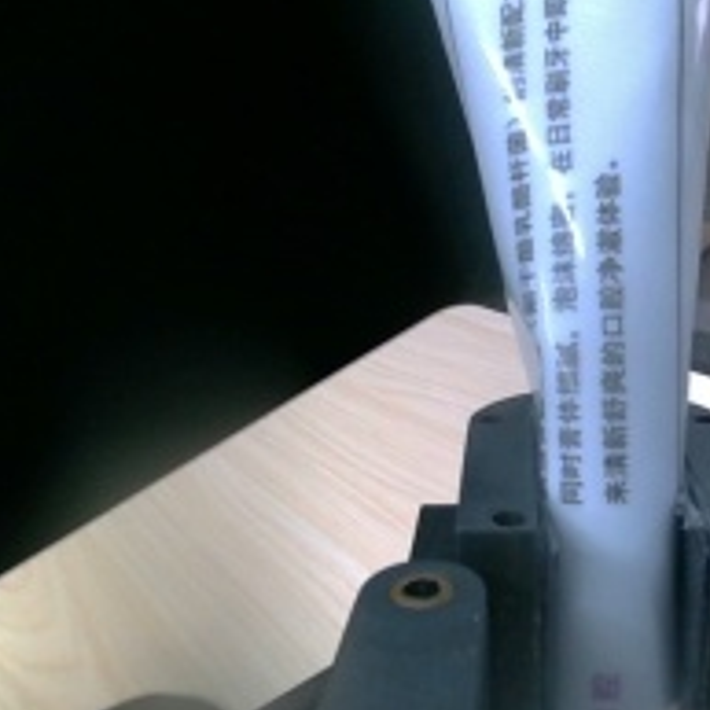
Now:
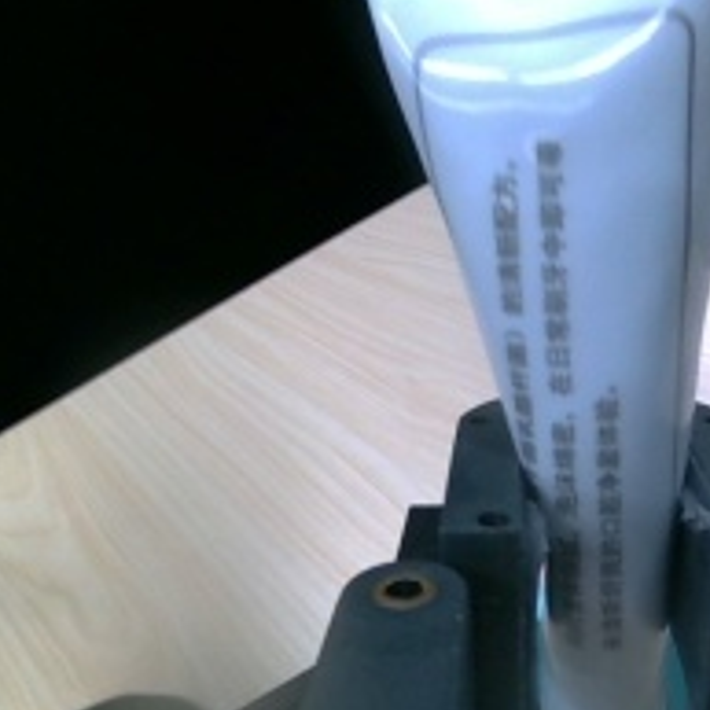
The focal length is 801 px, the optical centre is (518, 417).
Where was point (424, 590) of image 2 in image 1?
on the gripper
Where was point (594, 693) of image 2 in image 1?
moved
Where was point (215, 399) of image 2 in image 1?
[235, 530]
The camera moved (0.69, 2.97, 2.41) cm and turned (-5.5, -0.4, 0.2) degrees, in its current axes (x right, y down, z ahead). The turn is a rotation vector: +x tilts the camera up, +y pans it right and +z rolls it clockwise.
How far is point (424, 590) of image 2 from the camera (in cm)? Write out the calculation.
In image 1: it moves with the camera, so can't triangulate
Depth by eye ≈ 7.1 cm
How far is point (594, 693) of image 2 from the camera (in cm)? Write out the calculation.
In image 1: it moved, so can't triangulate
Depth by eye ≈ 9.9 cm
